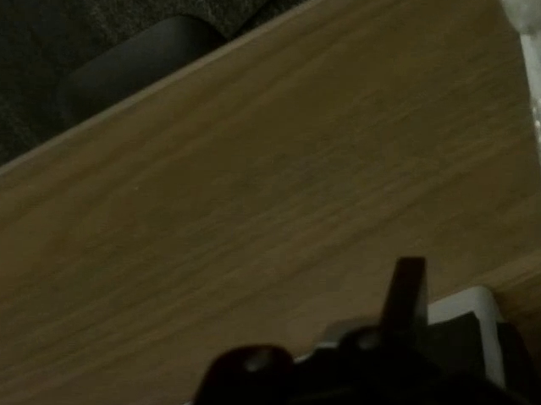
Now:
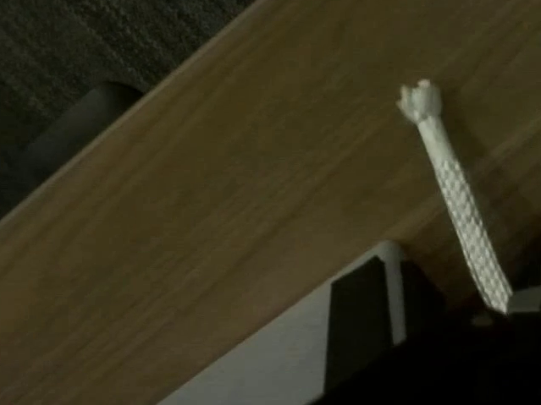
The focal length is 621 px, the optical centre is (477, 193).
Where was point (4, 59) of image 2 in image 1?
out of view
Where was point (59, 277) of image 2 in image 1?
[74, 243]
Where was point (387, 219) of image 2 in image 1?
[486, 259]
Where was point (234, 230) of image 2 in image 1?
[299, 232]
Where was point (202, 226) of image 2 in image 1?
[261, 219]
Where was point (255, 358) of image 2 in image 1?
hidden
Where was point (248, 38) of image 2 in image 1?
out of view
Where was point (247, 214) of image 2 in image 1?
[319, 216]
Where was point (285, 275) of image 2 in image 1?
[346, 298]
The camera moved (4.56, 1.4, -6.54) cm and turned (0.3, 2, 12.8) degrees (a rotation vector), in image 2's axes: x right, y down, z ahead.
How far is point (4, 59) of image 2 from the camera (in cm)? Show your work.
Same point in image 1: out of view, so can't triangulate
Estimated depth ≈ 83.6 cm
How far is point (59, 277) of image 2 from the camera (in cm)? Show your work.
Same point in image 1: (74, 243)
Lens distortion: small
With the camera's turn undone = (74, 243) rotated by (-0.3, -2, -12.8) degrees = (64, 340)
Disparity in y = 340 - 277 = 63 px
Pixels from centre = 340 - 193 = 147 px
Depth = (focal length × move down - pixels from centre × move ahead) / disparity = (621 × 1.4 - 147 × (-6.54)) / 63 = (869.4 - (-961.38)) / 63 = 1830.78 / 63 = 29.1 cm
